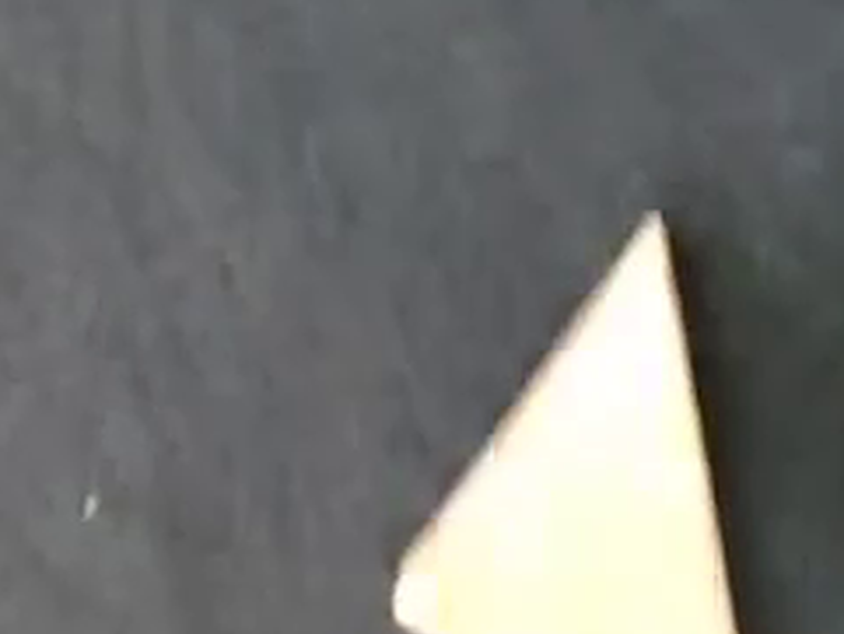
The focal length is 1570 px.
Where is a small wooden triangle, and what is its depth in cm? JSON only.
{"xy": [604, 558], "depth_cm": 12.1}
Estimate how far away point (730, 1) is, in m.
0.11
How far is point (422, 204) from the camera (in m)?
0.11
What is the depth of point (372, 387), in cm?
11.7
